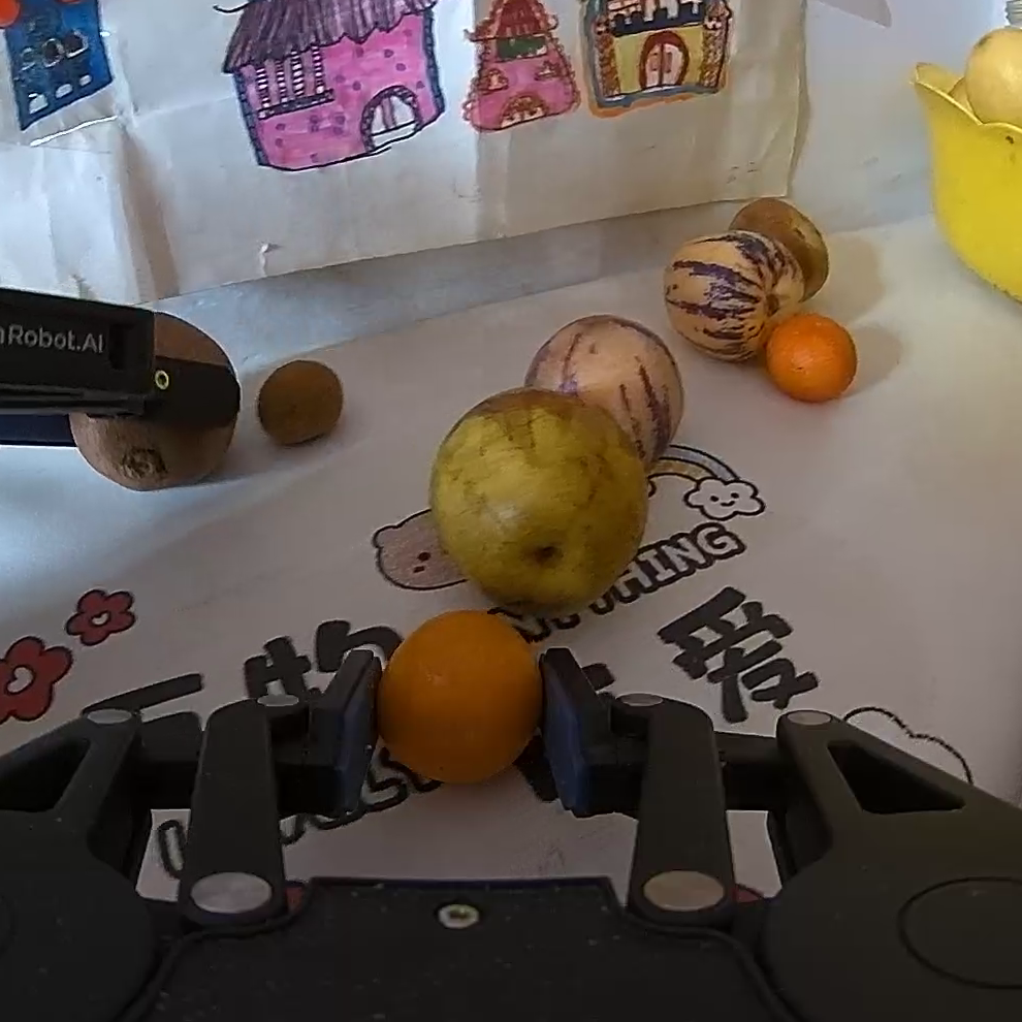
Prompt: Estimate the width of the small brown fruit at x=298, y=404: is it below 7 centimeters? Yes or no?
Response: yes

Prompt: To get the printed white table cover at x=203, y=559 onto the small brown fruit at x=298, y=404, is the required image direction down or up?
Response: up

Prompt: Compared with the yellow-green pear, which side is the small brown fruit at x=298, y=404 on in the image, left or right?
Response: left

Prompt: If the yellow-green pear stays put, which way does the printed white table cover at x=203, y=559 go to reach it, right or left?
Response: right

